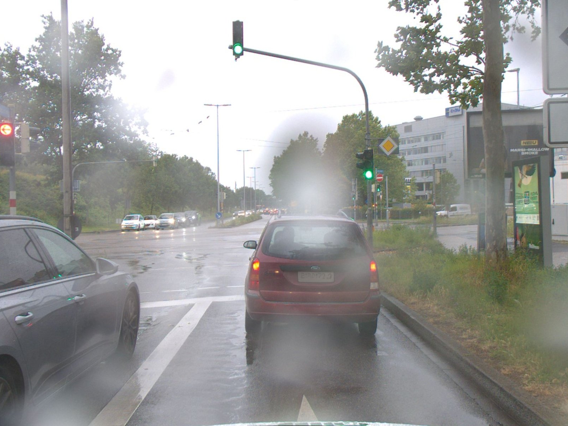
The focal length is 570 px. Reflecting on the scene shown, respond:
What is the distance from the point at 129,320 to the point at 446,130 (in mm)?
4045

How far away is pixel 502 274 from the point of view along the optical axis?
7959 millimetres

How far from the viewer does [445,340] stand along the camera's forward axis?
6.45m

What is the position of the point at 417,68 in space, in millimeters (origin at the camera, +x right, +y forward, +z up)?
(2393, 10235, 2469)

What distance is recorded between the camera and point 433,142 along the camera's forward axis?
6.62 m

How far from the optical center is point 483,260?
9.85 m

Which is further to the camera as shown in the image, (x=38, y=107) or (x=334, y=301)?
(x=38, y=107)

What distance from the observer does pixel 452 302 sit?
8.24 meters

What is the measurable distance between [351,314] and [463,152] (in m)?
2.19

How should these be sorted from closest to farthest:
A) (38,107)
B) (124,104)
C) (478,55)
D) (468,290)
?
(478,55)
(468,290)
(38,107)
(124,104)

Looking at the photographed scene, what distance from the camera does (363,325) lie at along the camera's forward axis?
6612 millimetres

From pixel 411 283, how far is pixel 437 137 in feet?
12.2

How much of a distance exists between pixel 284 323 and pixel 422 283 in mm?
3388

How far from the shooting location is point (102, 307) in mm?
4999

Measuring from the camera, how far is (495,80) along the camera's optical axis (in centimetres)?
640

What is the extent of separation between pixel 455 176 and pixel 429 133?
57cm

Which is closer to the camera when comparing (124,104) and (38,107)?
(38,107)

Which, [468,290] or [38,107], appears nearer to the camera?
[468,290]

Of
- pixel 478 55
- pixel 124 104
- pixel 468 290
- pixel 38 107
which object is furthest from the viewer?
pixel 124 104

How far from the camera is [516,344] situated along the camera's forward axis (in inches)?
244

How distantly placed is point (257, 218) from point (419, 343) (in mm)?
2367

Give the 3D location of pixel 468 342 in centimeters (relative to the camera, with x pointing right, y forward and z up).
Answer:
(201, 623, -134)

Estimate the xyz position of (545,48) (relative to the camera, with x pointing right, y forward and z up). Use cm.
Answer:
(284, 616, 170)
